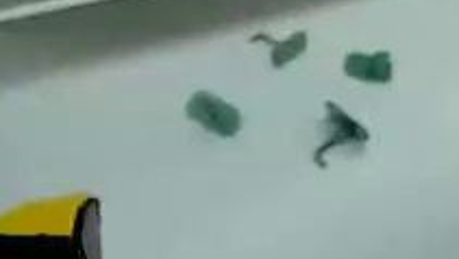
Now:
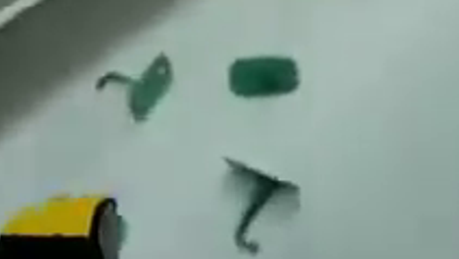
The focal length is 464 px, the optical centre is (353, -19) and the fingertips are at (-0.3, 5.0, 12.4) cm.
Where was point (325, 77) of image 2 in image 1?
[413, 79]
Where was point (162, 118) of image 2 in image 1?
[291, 70]
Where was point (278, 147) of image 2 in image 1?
[366, 109]
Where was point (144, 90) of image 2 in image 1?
[284, 50]
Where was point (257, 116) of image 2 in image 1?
[357, 89]
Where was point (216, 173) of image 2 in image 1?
[317, 113]
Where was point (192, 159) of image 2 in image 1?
[304, 100]
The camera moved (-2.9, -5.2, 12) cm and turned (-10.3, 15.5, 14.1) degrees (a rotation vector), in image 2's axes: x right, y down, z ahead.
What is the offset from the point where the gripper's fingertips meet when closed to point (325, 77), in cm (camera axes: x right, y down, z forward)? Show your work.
In image 1: (413, 79)
Lens distortion: small
With the camera's turn undone = (413, 79) rotated by (10.3, -15.5, -14.1) degrees = (299, -7)
Shift in y = -7 - 77 = -84 px
Pixels from centre = -7 - (-19) = 12 px
Depth = (focal length * move down - pixels from centre * move ahead) / shift = (464 * (-5.2) - 12 * 12) / (-84) = (-2412.8 - 144) / (-84) = -2556.8 / (-84) = 30.4 cm
Right of the camera = (x - centre x) * depth / focal length = (325 - 353) * 30.4 / 464 = -1.8 cm
Down from the camera = (y - centre y) * depth / focal length = (77 - (-19)) * 30.4 / 464 = 6.3 cm
Offset = (right, down, depth) - fingertips = (-1.8, 6.3, 30.4) - (-0.3, 5.0, 12.4) = (-1.5, 1.3, 18.0) cm
If I closed now, would that point be between the fingertips? no
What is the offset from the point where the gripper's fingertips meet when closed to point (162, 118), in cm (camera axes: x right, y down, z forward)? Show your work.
In image 1: (291, 70)
Lens distortion: too large to triangulate
Depth by eye ≈ 25.8 cm
Right of the camera ≈ -11.7 cm
Down from the camera ≈ 8.4 cm
Offset = (right, down, depth) - fingertips = (-11.7, 8.4, 25.8) - (-0.3, 5.0, 12.4) = (-11.4, 3.4, 13.4) cm
If I closed now, would that point be between the fingertips? no
